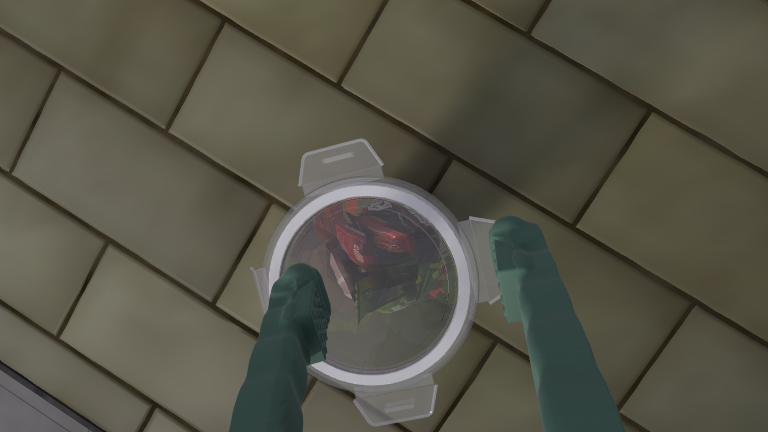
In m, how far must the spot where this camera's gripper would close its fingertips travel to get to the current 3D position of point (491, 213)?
0.171

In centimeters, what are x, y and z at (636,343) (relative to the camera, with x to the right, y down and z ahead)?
(18.2, 9.2, 32.3)

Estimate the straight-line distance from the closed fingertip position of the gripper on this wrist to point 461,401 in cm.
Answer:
21.1

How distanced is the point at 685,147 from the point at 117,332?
453mm

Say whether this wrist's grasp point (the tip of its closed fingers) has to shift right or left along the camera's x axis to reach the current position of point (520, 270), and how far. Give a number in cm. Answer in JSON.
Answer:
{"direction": "right", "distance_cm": 3.1}

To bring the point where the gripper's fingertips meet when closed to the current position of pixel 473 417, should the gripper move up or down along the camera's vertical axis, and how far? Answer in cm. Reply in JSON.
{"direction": "down", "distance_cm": 13.1}

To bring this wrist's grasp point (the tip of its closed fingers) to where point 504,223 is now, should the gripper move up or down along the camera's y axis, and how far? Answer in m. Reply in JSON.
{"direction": "up", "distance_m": 0.019}

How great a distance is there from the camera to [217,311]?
35.5 centimetres

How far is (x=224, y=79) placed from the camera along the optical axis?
34.0cm

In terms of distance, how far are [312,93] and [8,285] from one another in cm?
30.2

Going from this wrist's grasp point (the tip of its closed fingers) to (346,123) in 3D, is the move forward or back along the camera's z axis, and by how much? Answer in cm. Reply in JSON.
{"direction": "forward", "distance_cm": 16.1}

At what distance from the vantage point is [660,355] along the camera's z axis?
1.056 ft

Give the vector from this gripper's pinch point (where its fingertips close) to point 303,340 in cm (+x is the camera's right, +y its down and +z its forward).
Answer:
(-3.4, 1.7, -3.3)

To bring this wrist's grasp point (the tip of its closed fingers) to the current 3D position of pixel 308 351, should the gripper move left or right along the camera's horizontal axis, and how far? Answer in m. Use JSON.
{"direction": "left", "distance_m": 0.033}

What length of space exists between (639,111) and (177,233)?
35.4cm

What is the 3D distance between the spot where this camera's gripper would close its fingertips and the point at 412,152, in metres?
0.172

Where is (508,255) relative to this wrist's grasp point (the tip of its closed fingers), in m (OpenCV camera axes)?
(0.030, -0.009, -0.032)

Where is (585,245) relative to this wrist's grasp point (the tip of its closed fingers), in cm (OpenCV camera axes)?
(13.6, 0.0, 14.9)

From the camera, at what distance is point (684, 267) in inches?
12.42

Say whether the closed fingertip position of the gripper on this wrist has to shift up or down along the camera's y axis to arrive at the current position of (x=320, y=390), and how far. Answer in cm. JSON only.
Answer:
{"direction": "down", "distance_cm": 11.5}
